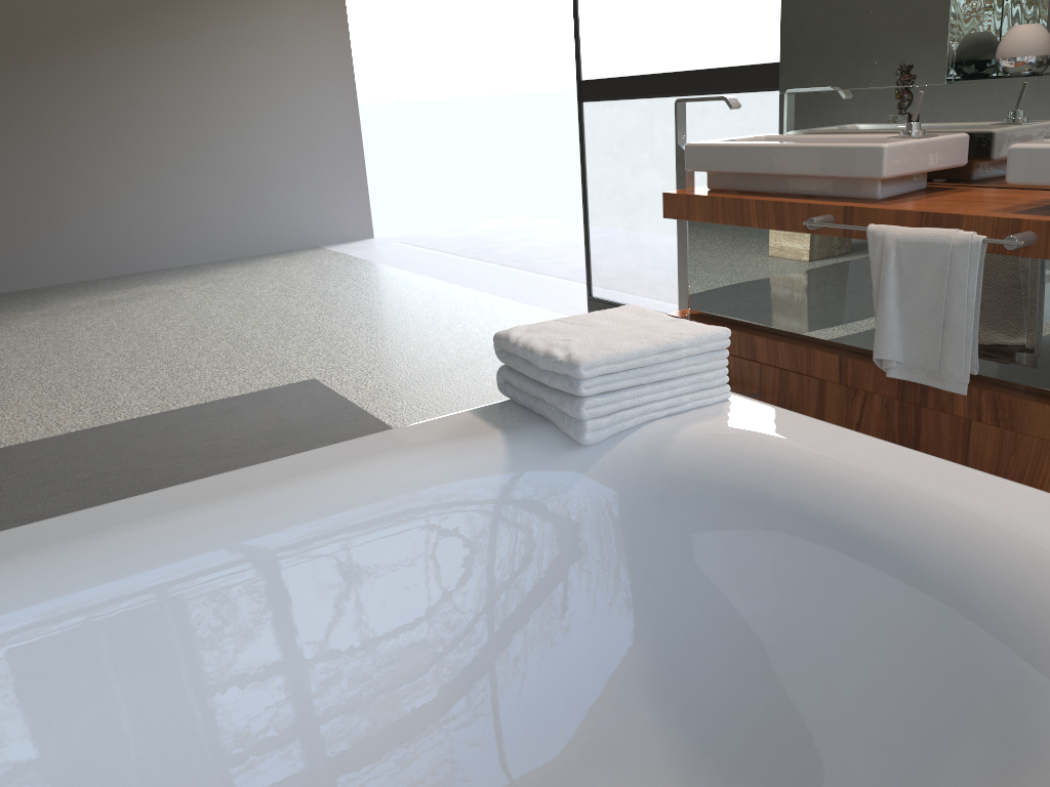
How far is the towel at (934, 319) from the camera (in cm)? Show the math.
Edge pixels: (927, 228), (927, 385)
Real size ≈ 36.7 cm
Size in pixels = 385 − 228 = 157 px
Focal length ≈ 910 px
Distance = focal length × real size ÷ size in pixels = 910 × 36.7 ÷ 157 = 212.7 cm
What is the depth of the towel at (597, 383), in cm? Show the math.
Edge pixels: (497, 386), (729, 343)
Real size ≈ 41.9 cm
Size in pixels = √((729 − 497)² + (386 − 343)²) = 236 px
Distance = focal length × real size ÷ size in pixels = 910 × 41.9 ÷ 236 = 161.6 cm
